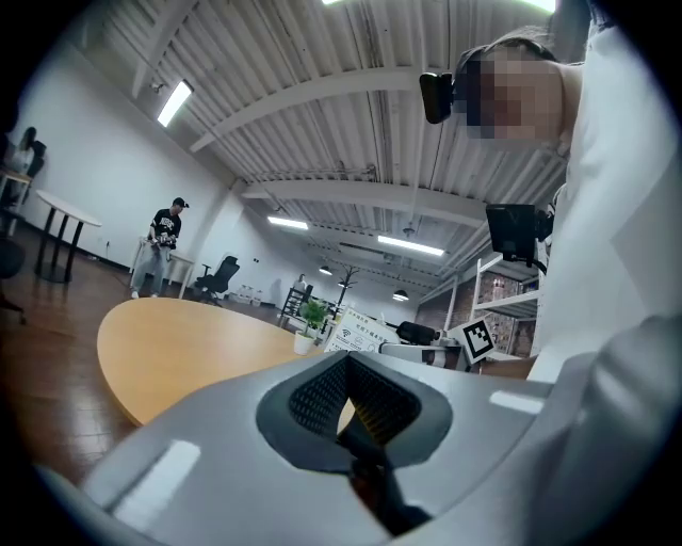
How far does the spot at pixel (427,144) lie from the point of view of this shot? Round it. It's roughly 5 feet from the lens.
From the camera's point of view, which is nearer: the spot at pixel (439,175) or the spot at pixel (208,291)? The spot at pixel (439,175), it seems.
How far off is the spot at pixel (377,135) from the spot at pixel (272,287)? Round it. Around 18 feet, point to point.
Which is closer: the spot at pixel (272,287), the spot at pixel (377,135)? I'd say the spot at pixel (377,135).
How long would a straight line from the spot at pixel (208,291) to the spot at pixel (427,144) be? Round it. ~15 feet
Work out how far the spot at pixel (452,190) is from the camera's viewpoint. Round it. 7 feet.
